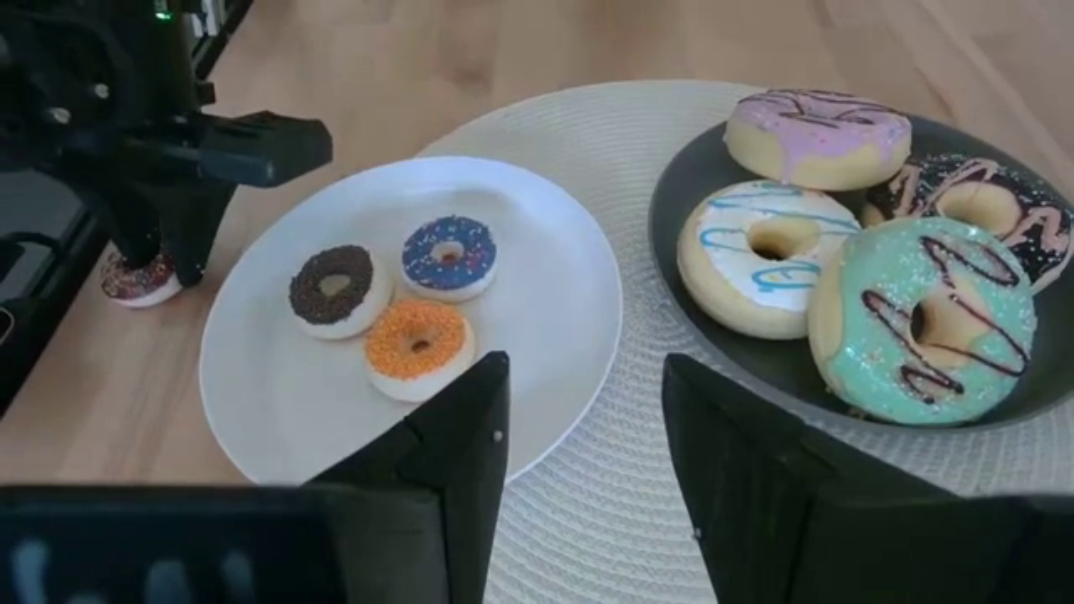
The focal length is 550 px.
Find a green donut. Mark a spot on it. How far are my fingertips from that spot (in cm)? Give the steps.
Where the fingertips would meet: at (588, 392), depth ≈ 10.9 cm
Green donut: at (927, 380), depth ≈ 19.3 cm
Forward = object depth − fingertip depth = 19.3 − 10.9 = 8.4 cm
Right of the fingertips ≈ 12.9 cm
Down from the fingertips ≈ 1.0 cm
Total distance = √(forward² + right² + down²) = √(8.4² + 12.9² + 1.0²) = 15.4 cm
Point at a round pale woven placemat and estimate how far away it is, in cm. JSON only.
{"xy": [594, 544], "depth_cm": 19.9}
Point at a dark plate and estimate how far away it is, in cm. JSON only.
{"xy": [777, 369], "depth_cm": 22.2}
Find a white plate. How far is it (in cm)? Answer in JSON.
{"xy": [296, 410], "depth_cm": 23.4}
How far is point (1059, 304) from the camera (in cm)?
22.8
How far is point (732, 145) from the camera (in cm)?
27.3
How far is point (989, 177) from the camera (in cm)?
25.1
